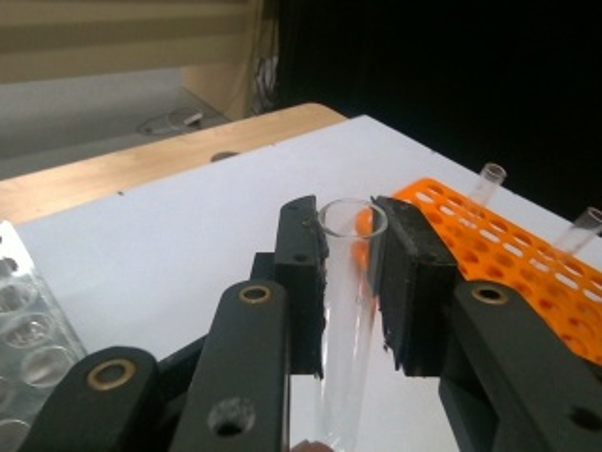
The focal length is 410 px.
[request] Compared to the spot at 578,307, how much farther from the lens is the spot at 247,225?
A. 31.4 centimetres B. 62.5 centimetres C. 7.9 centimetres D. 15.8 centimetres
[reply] C.
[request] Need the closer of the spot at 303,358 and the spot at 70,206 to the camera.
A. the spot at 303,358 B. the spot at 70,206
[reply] A.
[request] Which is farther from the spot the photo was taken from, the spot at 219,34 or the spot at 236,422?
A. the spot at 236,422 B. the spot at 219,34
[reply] B.
